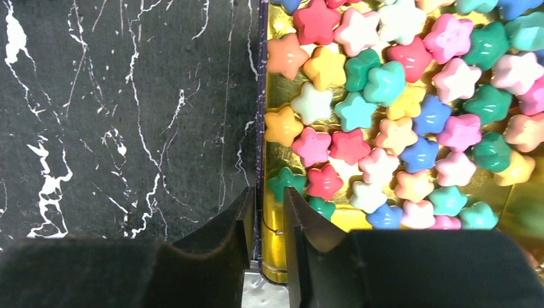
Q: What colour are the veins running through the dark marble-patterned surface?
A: The veins are white.
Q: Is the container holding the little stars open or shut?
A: The container is open, with the stars inside in plain view.
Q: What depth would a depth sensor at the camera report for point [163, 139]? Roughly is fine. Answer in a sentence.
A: That's 7 in.
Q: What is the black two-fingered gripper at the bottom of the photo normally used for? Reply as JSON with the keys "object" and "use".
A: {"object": "two-fingered gripper", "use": "grasping and picking up objects"}
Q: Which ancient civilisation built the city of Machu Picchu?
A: Machu Picchu was built by the Inca.
